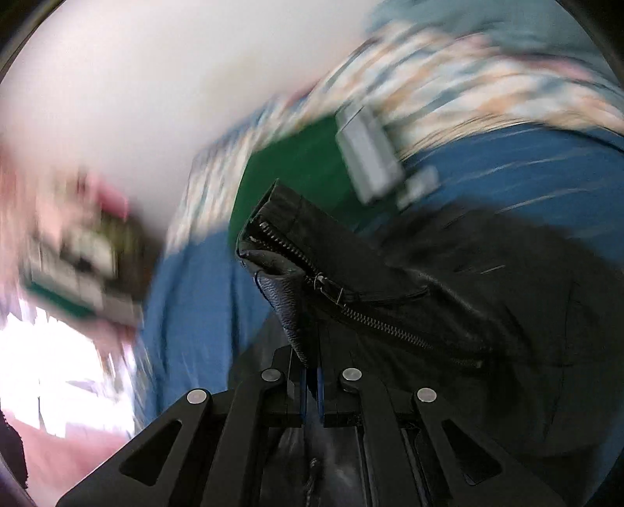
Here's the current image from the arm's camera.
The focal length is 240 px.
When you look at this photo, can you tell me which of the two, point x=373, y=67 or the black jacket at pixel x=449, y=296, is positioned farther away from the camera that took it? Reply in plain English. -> Point x=373, y=67 is further away.
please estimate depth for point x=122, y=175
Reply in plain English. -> Somewhere near 1036 mm.
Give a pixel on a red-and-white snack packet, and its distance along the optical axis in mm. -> I'd need a view that shows the red-and-white snack packet, and this one doesn't.
